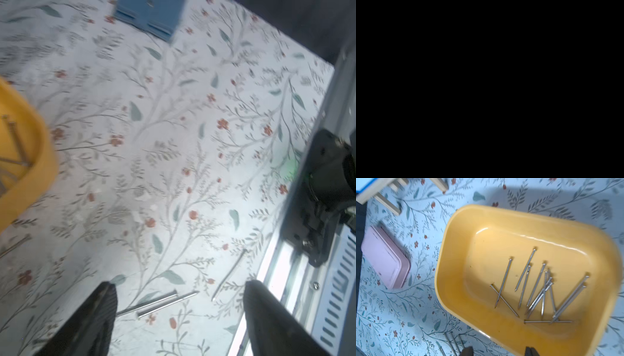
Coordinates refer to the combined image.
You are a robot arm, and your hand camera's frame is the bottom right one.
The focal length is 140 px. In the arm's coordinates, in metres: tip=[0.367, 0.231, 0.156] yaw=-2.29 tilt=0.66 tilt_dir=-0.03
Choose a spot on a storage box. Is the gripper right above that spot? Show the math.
Storage box: pixel (455, 252)
Going straight down, the gripper lands at: (542, 310)
Offset right in the picture ≈ -0.144 m
Offset up in the picture ≈ 0.089 m
Picture right, in the arm's axes = (cos(yaw), sin(yaw)) = (cos(-2.29), sin(-2.29)) = (-0.659, -0.752)
Picture up, in the arm's axes = (-sin(yaw), cos(yaw)) = (0.752, -0.659)
Move = offset right × picture right + offset up × picture up = -0.144 × (-0.659, -0.752) + 0.089 × (0.752, -0.659) = (0.162, 0.050) m
Goal = tip + move = (0.367, 0.231) + (0.162, 0.050) = (0.529, 0.281) m
Distance to move = √(0.162² + 0.050²) = 0.170 m
Lined up (within 0.02 m)? 0.170 ≥ 0.02, so no
